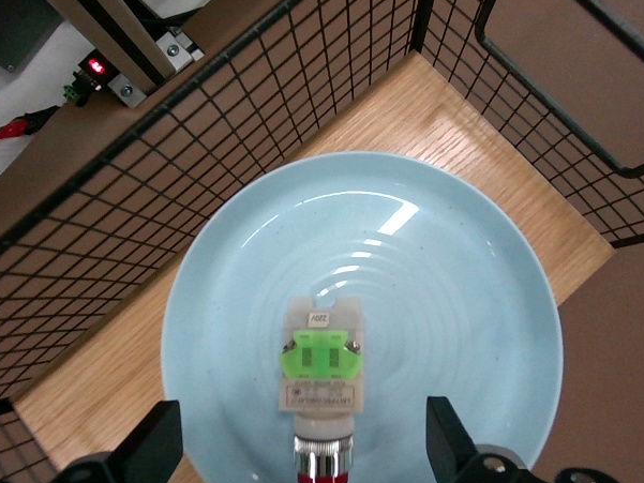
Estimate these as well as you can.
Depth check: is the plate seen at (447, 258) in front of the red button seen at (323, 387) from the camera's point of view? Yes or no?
No.
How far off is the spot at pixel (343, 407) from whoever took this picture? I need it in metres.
0.176 m.
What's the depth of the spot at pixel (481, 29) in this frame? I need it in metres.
0.182 m.
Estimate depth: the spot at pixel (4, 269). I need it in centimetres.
14.4 cm.
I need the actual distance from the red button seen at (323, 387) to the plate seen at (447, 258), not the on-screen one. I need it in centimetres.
9.0 cm.
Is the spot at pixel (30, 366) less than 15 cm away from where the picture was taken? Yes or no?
No.
